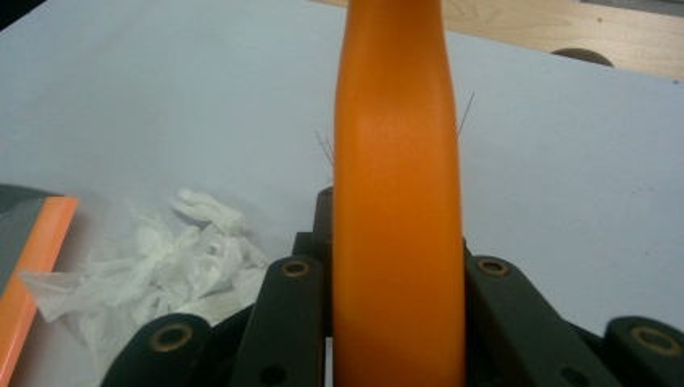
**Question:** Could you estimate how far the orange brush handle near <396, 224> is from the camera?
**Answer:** approx. 6.7 cm

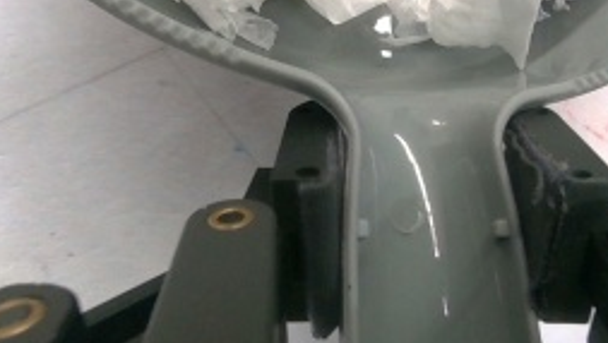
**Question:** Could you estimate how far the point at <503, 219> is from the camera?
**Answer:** approx. 8.1 cm

